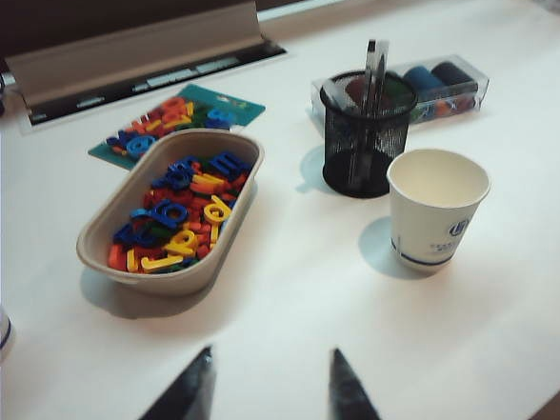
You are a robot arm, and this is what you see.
fingertip-to-white paper cup at (435, 208) distance ... 23 cm
the pen container at (366, 134) approach depth from the gripper tips ... 30 cm
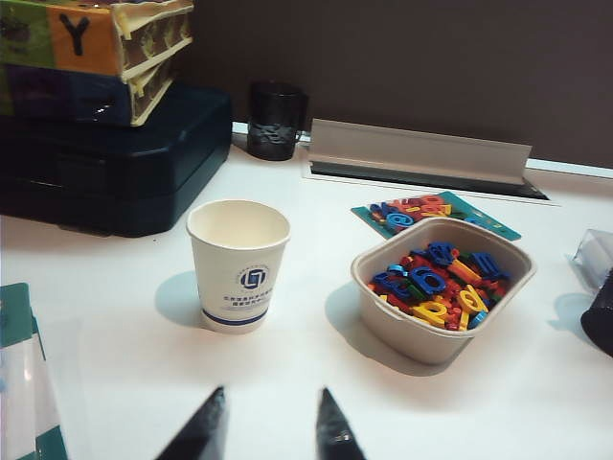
fingertip-to-paper cup at (240, 264) distance ... 20 cm
the dark case at (115, 163) approach depth from the gripper tips ... 30 cm
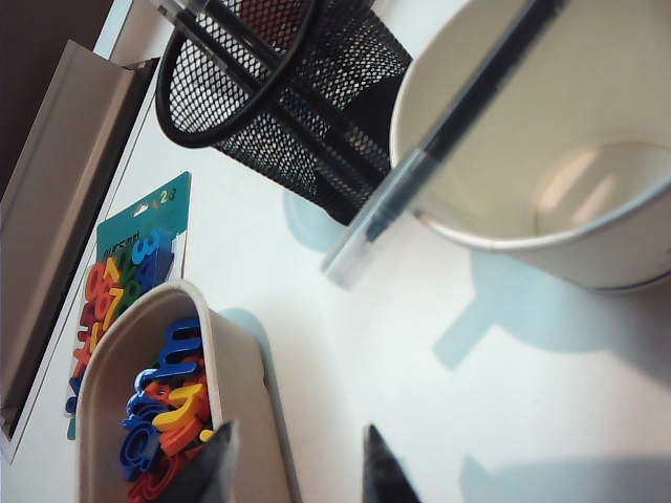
fingertip-to-number card at (132, 263) distance ... 29 cm
